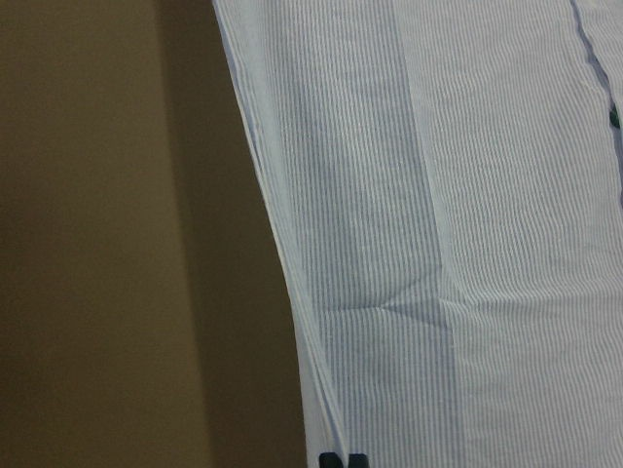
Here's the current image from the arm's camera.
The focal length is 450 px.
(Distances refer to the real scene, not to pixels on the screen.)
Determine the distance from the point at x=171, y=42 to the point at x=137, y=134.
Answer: approximately 6 cm
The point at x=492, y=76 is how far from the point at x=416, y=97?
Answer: approximately 5 cm
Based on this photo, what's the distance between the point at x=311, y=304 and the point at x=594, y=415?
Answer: approximately 16 cm
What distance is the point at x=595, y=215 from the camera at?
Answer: approximately 27 cm
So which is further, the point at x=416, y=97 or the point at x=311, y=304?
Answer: the point at x=416, y=97
